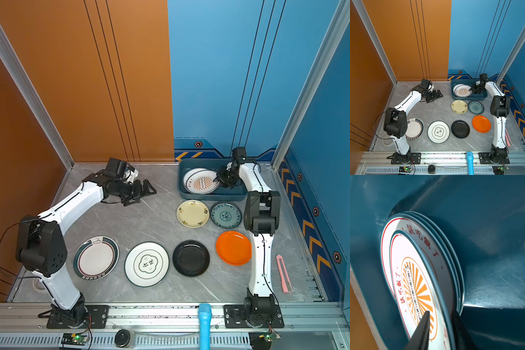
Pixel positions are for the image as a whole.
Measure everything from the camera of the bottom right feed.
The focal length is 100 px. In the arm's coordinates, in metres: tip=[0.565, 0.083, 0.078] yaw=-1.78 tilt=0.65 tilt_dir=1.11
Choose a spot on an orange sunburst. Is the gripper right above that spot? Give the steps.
Orange sunburst: at (410, 273)
Where the gripper would land: (450, 302)
Error right in the picture ≈ -0.071 m
Error up in the picture ≈ 0.013 m
Picture right, in the arm's axes = (cos(yaw), sin(yaw)) = (cos(-1.78), sin(-1.78)) = (-0.208, -0.978)
Picture up, in the arm's axes = (-sin(yaw), cos(yaw)) = (0.978, -0.208)
Move = error right × picture right + error up × picture up = -0.071 × (-0.208, -0.978) + 0.013 × (0.978, -0.208) = (0.027, 0.067) m
Goal = tip + move = (0.565, 0.083) + (0.027, 0.067) = (0.592, 0.150) m
Distance to move = √(0.027² + 0.067²) = 0.072 m
Lined up (within 0.02 m)? 0.072 ≥ 0.02, so no
